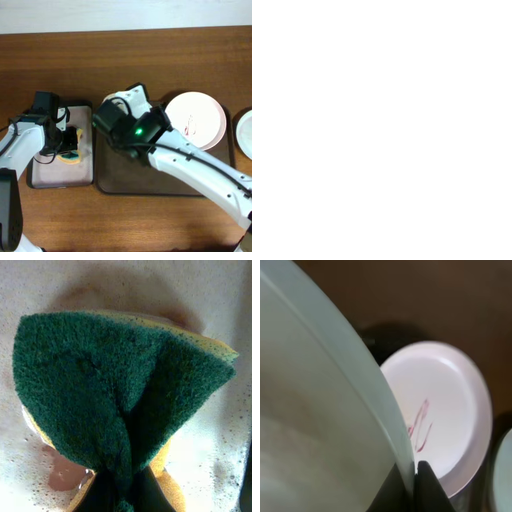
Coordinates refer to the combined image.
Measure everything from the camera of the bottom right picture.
Range to the point at [455, 437] in cm? Round it.
approx. 34 cm
How far back from the lens is the point at [449, 265] in cm? Round it.
approx. 40 cm
distance camera the point at [453, 267]
Measure in cm. Round it.
approx. 40 cm
Estimate the true distance between the point at [449, 265] and the point at [368, 341]. Measure in cm. Round it.
approx. 21 cm
